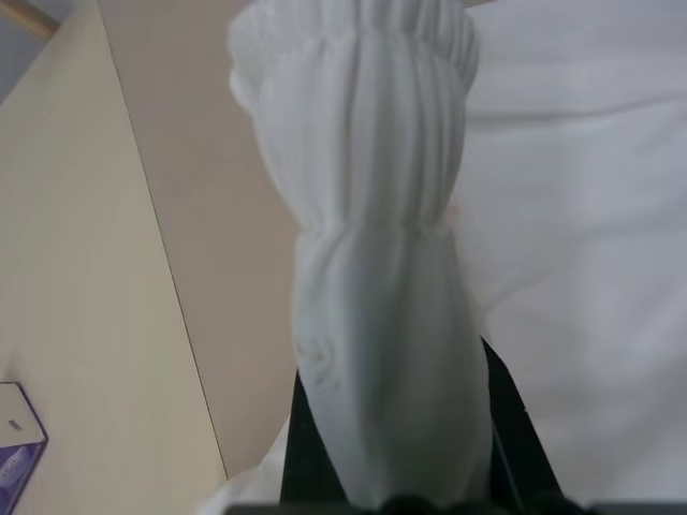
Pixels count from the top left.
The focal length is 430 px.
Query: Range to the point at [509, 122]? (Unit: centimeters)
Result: Somewhere near 20.1 centimeters.
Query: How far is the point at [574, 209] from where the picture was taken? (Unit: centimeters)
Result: The depth is 17.8 centimeters.
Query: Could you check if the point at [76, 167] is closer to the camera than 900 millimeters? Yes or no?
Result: yes
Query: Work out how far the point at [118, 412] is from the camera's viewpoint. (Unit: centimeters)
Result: Its depth is about 29.9 centimeters.
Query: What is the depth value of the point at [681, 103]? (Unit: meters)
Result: About 0.168 meters.
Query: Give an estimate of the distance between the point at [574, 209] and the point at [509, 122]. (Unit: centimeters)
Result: ~5.3 centimeters
